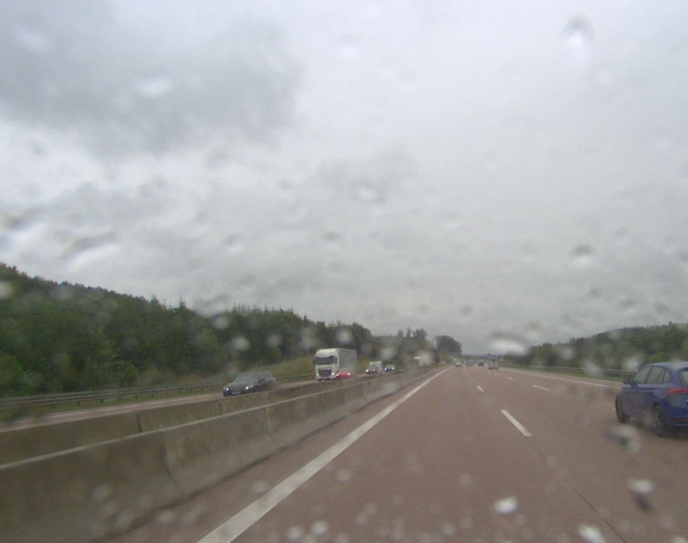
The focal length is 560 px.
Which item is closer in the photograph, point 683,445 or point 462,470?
point 462,470

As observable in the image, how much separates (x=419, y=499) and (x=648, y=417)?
23.5 feet

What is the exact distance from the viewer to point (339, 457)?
349 inches

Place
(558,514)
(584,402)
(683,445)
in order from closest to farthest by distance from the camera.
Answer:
(558,514) < (683,445) < (584,402)

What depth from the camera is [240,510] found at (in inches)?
226

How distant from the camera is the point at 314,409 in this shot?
13101 mm

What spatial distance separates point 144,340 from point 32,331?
19332 mm

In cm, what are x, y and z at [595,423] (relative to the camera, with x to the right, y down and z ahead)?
(588, 345, 1200)

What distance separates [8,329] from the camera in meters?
59.3

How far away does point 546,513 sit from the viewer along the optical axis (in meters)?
5.07

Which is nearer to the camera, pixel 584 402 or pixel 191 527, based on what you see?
pixel 191 527

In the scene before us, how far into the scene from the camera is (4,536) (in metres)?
4.27

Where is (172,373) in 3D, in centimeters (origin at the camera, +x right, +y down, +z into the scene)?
(-2198, 1376, 7930)

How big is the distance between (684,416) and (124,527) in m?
8.38

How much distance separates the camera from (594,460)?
7.67m

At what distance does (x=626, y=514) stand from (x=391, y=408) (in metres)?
13.5

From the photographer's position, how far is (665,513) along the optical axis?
15.3 feet

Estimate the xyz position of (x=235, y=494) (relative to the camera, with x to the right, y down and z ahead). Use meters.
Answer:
(-1.21, 2.56, 6.56)

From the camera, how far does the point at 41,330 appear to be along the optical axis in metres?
59.2

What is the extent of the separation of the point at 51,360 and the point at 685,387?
60968 mm

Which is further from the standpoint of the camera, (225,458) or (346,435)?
(346,435)

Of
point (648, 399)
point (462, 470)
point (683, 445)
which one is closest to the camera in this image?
point (462, 470)

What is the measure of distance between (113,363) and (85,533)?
200 feet
